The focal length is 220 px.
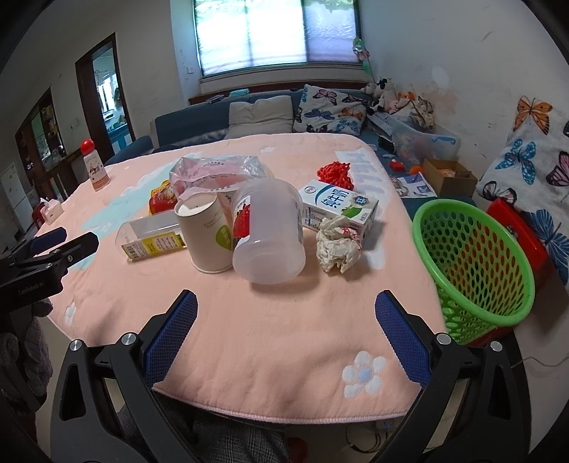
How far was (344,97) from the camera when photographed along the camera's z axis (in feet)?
5.37

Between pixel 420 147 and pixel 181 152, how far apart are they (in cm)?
114.3

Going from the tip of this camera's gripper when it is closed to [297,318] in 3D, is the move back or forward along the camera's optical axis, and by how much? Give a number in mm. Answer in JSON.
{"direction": "forward", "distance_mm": 75}

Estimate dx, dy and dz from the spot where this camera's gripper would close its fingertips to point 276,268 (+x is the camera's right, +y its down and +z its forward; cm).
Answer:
(-1.1, 0.1, 8.5)

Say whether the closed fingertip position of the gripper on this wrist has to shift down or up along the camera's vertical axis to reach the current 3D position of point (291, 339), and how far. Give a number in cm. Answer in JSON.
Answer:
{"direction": "down", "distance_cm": 6.6}

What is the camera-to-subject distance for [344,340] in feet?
0.59

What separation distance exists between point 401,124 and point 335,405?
1.31 m

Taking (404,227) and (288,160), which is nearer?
(404,227)

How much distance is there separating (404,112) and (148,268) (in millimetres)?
1679

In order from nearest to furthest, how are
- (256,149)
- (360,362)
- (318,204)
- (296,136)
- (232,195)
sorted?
1. (360,362)
2. (232,195)
3. (318,204)
4. (256,149)
5. (296,136)

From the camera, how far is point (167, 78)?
164.6cm

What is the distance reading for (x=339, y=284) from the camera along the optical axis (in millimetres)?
231

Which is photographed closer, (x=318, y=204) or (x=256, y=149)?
(x=318, y=204)

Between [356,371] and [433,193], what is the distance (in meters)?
1.00

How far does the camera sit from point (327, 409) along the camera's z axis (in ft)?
0.45

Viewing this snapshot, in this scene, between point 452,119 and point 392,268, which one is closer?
point 392,268

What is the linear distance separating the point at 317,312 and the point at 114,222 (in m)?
0.47

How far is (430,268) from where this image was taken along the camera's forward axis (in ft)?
0.74

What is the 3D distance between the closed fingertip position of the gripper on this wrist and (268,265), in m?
0.08

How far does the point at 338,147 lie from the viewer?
552 millimetres

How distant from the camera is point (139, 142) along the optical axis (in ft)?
5.70

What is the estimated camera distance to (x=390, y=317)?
0.09m

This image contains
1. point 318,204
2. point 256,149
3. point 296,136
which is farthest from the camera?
point 296,136

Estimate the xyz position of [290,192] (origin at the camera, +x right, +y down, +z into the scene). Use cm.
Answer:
(0.4, -4.3, 24.5)

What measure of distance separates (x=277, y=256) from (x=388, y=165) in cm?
114.4

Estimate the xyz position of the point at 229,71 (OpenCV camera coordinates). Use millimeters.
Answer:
(-718, -1974, 2153)

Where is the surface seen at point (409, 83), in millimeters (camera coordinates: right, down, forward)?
(968, -1155, 1236)
